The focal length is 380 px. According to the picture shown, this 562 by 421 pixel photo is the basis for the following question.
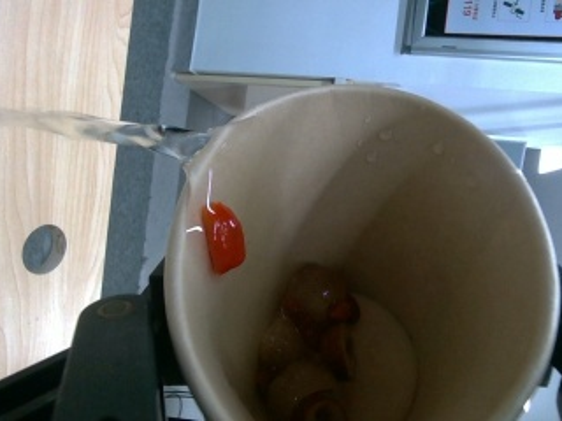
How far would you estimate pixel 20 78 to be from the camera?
0.346m

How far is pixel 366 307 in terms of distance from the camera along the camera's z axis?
0.153 metres

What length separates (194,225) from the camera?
80 mm

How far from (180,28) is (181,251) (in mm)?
1713

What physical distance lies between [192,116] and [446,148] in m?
1.777

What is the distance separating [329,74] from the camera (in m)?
1.427

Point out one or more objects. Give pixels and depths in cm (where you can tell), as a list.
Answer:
- red scrap (225,237): 8.7 cm
- thin clear stream (71,127)

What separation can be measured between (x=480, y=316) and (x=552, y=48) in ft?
5.002

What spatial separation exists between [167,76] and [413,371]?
1628 mm

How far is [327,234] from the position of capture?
0.142 meters

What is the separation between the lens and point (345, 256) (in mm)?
153

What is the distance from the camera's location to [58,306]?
1.374 ft

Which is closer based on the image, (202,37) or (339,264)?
(339,264)

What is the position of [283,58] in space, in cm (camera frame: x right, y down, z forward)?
(1.2, -58.6, 147.1)

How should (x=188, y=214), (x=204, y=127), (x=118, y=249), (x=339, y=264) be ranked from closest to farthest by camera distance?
(x=188, y=214), (x=339, y=264), (x=118, y=249), (x=204, y=127)

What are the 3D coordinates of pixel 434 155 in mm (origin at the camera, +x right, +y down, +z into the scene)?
(40, -14, 96)

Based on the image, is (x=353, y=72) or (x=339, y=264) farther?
(x=353, y=72)

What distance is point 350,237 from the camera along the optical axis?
14.5 centimetres
